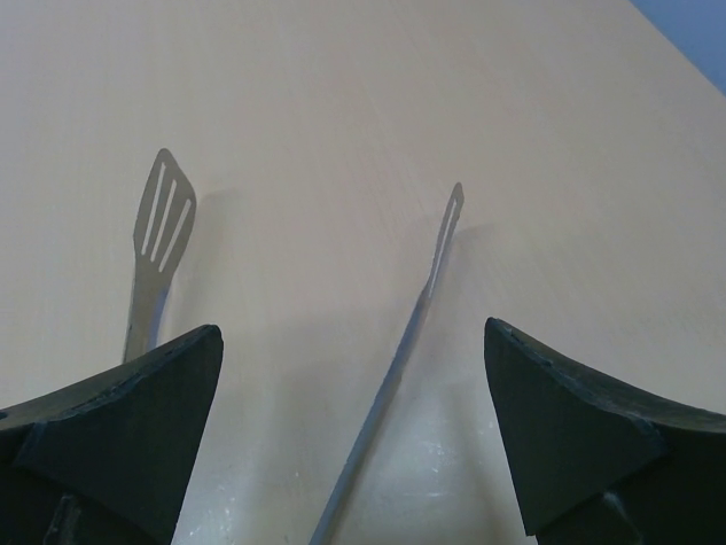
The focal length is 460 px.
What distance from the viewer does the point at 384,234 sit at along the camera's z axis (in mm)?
218

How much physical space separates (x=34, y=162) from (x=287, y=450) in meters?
0.219

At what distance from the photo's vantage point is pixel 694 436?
54 mm

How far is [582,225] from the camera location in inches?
8.48

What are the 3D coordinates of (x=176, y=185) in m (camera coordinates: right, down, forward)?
(-0.099, -0.046, 0.240)

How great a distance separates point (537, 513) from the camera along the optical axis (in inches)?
4.08

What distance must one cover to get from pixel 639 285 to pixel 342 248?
135 mm

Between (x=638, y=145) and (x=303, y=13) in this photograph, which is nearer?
(x=638, y=145)

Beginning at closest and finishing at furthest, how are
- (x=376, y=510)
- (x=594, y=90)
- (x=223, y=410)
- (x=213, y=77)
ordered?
(x=376, y=510)
(x=223, y=410)
(x=594, y=90)
(x=213, y=77)

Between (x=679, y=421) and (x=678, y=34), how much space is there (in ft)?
1.058

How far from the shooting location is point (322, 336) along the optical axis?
0.633 feet

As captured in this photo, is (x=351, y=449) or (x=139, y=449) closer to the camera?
(x=139, y=449)

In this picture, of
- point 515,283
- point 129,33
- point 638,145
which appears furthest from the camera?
point 129,33

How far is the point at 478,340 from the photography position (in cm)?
18.9

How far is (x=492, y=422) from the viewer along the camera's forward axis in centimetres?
17.2

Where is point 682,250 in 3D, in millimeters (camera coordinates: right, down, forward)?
(148, -10, 206)

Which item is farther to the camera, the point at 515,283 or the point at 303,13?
the point at 303,13

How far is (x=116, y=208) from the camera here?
0.769 ft

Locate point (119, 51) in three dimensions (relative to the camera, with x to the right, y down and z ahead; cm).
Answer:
(-16.3, -14.9, 30.3)

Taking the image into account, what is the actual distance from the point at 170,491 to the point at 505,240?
169 mm

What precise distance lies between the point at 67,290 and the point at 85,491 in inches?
6.42

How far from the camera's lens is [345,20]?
0.309 metres

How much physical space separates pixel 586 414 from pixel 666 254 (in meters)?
0.165
